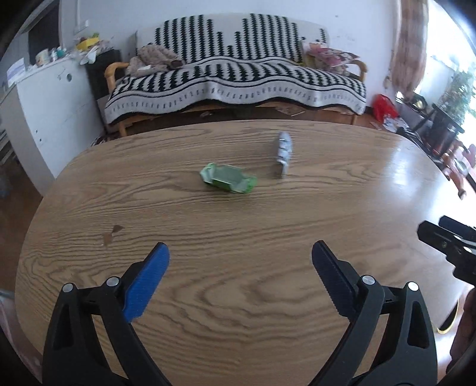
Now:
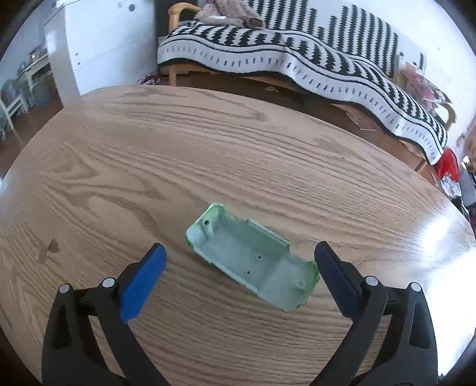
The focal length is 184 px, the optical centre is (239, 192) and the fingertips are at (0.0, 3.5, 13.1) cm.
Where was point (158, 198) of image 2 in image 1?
[174, 178]
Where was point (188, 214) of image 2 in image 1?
[194, 178]
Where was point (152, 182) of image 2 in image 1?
[168, 174]
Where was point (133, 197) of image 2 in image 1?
[162, 183]
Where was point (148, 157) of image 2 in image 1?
[158, 167]
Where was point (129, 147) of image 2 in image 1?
[141, 167]
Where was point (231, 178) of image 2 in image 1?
[210, 159]
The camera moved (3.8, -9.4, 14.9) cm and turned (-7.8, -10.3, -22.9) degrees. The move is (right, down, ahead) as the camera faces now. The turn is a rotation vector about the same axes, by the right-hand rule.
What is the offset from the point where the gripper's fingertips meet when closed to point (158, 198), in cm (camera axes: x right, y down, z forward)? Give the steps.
Same point in image 1: (174, 178)
Lens distortion: small
Corrected for the turn = (174, 178) rotated by (7.8, 10.3, 22.9) degrees = (222, 136)
Parallax in x = 222 - 158 = 64 px
Pixels from centre = 222 - 239 = -17 px
Depth = (focal length · move right - pixels from centre · move ahead) / parallax = (184 · 3.8 - (-17) · 14.9) / 64 = (699.2 - (-253.3)) / 64 = 952.5 / 64 = 14.9 cm
Right of the camera ≈ -7.1 cm
Down from the camera ≈ 0.5 cm
Offset = (right, down, depth) - fingertips = (-7.1, 0.5, 14.9) - (0.0, 3.5, 13.1) = (-7.1, -3.0, 1.8) cm
Between the fingers? no
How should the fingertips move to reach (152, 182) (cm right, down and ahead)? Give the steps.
Same point in image 1: (168, 174)
Lens distortion: small
Corrected for the turn = (168, 174) rotated by (7.8, 10.3, 22.9) degrees = (219, 131)
Parallax in x = 219 - 152 = 67 px
Pixels from centre = 219 - 239 = -20 px
Depth = (focal length · move right - pixels from centre · move ahead) / parallax = (184 · 3.8 - (-20) · 14.9) / 67 = (699.2 - (-298)) / 67 = 997.2 / 67 = 14.9 cm
Right of the camera ≈ -7.7 cm
Down from the camera ≈ -0.9 cm
Offset = (right, down, depth) - fingertips = (-7.7, -0.9, 14.9) - (0.0, 3.5, 13.1) = (-7.7, -4.4, 1.8) cm
Between the fingers? no
